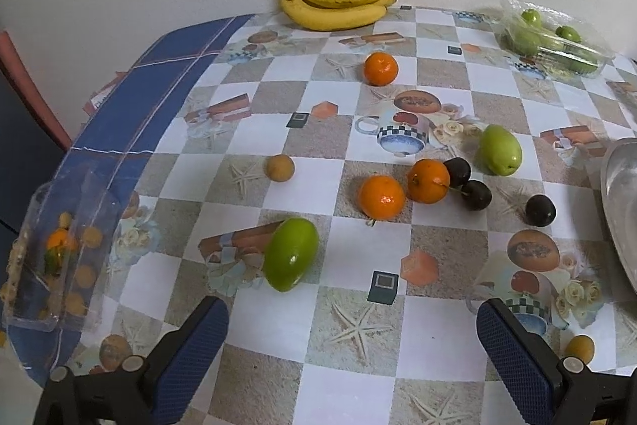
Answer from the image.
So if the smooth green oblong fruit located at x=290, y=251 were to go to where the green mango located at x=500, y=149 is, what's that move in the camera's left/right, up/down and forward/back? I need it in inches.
6.9 right, 3.2 up and 1.2 forward
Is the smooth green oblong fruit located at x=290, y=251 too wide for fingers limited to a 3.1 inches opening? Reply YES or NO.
NO.
